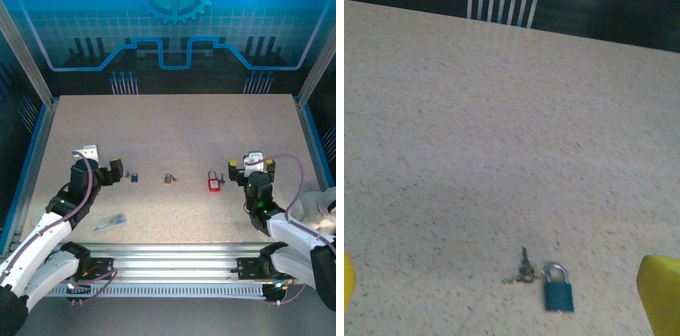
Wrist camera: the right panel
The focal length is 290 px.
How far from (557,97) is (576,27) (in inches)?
7.51

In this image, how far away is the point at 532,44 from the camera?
0.50 metres

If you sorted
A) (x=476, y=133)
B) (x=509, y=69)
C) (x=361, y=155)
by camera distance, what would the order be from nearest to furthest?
(x=361, y=155) → (x=476, y=133) → (x=509, y=69)

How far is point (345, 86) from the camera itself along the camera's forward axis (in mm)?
365

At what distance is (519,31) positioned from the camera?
0.52m

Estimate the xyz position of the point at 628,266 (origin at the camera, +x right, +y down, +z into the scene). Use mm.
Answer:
(119, 100, 300)

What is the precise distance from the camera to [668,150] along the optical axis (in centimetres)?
40.8

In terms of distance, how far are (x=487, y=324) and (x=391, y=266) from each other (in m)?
0.10

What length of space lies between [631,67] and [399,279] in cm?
49.0

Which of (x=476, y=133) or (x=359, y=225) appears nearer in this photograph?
(x=359, y=225)

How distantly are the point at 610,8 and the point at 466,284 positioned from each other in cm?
50.1

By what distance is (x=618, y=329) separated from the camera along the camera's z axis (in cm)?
26.3

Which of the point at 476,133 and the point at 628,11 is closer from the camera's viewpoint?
the point at 476,133

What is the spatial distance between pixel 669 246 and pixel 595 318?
123 millimetres

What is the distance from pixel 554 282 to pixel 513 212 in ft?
0.27

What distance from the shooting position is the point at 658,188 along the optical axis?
0.37 metres

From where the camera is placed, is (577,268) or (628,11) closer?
(577,268)

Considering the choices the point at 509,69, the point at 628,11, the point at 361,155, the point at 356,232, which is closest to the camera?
the point at 356,232

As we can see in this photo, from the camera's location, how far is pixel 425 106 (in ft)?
1.22

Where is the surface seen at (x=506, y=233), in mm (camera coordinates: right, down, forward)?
(-6, 67, 294)

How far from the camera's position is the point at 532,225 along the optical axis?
305 millimetres

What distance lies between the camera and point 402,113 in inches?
14.05

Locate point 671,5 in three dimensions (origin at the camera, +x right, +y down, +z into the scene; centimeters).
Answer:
(27.1, -27.7, 50.1)
